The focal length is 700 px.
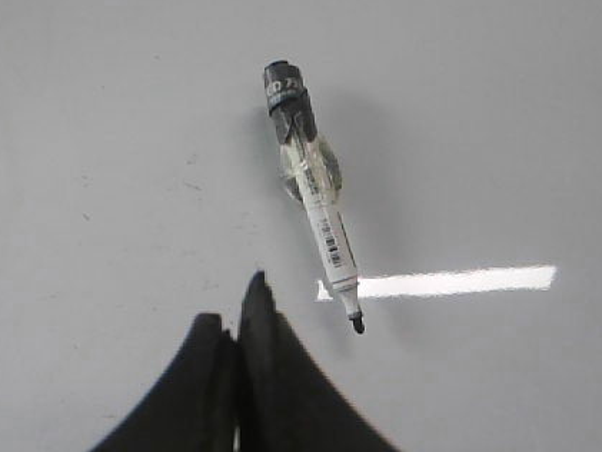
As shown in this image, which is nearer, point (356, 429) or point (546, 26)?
point (356, 429)

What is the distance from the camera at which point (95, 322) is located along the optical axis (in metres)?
0.347

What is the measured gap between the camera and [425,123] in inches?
14.65

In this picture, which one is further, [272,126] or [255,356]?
[272,126]

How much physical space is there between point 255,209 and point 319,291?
0.173 feet

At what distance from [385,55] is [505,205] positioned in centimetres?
10.0

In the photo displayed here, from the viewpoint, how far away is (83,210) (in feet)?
1.165

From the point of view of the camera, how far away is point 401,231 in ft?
1.189

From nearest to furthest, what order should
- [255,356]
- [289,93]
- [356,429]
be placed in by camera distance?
[356,429], [255,356], [289,93]

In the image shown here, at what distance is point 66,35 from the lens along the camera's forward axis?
369 millimetres

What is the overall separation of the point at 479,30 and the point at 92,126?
212 mm

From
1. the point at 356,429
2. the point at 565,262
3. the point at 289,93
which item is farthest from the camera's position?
the point at 565,262

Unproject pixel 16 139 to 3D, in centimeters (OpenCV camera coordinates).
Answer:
(-15.0, -4.6, 35.9)

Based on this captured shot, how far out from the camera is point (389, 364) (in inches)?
13.84

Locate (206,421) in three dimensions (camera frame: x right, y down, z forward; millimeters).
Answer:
(-11, 24, 85)

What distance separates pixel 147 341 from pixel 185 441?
0.277 meters

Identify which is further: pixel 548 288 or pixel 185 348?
pixel 548 288

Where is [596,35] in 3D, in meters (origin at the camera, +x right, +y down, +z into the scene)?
(0.155, -0.101, 0.384)

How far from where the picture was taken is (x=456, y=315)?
1.171 ft

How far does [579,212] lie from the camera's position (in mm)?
368

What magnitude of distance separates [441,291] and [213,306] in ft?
0.373

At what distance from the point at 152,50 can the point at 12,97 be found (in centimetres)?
7.9

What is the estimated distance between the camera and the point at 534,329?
357 mm
